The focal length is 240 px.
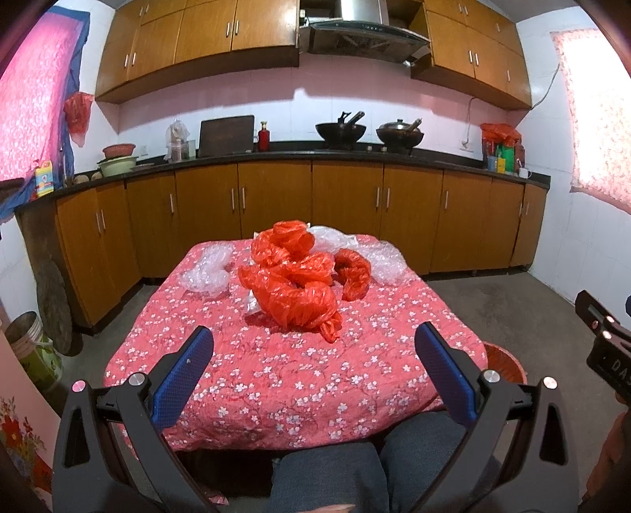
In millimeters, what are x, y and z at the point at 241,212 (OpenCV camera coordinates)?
(-382, -228, 1210)

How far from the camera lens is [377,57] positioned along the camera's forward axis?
52.40 inches

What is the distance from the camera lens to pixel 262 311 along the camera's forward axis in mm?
370

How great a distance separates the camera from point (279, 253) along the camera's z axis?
35.0 centimetres

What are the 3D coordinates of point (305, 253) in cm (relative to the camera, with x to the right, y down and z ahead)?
(-1.5, -0.4, 36.2)

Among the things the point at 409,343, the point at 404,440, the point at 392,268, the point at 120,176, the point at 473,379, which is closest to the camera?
the point at 473,379

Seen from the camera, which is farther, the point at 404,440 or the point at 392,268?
the point at 392,268

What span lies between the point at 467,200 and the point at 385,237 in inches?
23.48

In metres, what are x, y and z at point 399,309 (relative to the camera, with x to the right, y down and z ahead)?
(0.138, 0.087, 0.375)

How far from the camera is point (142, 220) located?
3.867 feet

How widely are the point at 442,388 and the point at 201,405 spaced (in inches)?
9.57

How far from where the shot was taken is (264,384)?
24.0 cm

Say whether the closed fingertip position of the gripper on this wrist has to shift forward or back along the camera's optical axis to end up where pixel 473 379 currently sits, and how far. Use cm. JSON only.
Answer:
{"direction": "back", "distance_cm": 6.8}

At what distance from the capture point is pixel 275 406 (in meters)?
0.219

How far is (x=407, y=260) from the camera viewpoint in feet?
4.538

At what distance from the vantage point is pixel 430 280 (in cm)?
147.0

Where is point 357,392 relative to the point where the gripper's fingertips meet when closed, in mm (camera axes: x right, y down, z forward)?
(47, 115, 105)

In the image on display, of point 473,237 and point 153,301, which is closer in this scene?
point 153,301

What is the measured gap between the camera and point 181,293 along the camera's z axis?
0.410m

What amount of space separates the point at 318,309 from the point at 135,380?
0.267 m

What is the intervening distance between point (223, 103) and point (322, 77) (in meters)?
0.751

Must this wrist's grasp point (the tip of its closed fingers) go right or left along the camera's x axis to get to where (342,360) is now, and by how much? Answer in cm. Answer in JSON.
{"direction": "right", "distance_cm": 3.3}

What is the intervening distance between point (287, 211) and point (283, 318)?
3.190 feet

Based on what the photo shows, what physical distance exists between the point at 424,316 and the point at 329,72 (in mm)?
1785

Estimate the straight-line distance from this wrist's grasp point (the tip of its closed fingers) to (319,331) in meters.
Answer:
0.207

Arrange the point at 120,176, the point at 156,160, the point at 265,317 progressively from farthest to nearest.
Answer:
the point at 156,160 > the point at 120,176 > the point at 265,317

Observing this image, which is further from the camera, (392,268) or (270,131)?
(270,131)
